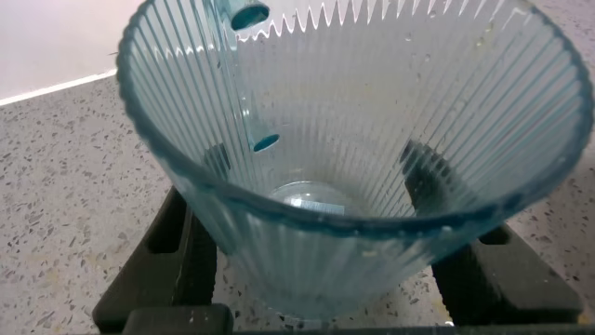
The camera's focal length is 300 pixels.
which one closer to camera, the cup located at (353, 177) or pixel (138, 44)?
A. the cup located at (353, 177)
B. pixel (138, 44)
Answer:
B.
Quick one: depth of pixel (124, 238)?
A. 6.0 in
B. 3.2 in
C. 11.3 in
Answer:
A.
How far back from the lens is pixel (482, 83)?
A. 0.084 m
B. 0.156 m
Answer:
A.
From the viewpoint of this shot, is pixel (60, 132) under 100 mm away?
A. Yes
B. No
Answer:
B.
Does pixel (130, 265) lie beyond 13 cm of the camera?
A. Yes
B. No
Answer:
B.
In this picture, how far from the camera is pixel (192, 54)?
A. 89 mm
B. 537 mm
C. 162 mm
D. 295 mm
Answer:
A.
